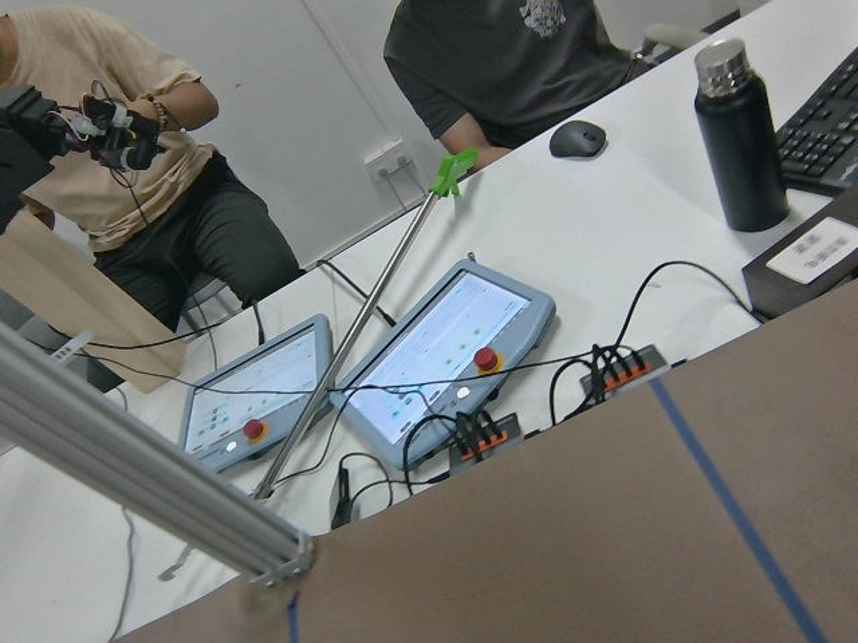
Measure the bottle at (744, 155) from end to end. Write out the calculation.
Physical size ≈ 22.7 cm
Opposite edges: (715, 41), (763, 230)
Size in pixels = √((763 - 715)² + (230 - 41)²) = 195 px
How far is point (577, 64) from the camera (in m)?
1.313
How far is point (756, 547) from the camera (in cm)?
42.9
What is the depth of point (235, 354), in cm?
116.3
